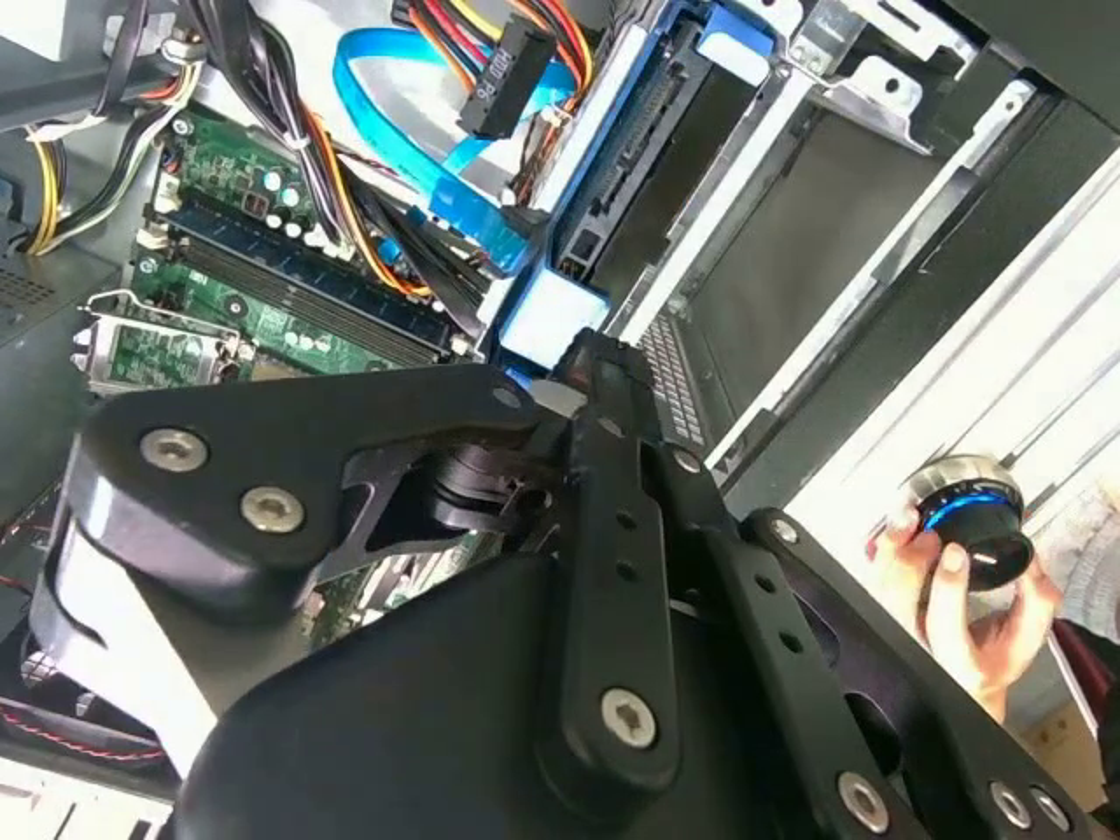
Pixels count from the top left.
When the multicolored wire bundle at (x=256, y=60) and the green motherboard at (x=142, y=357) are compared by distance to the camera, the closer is the multicolored wire bundle.
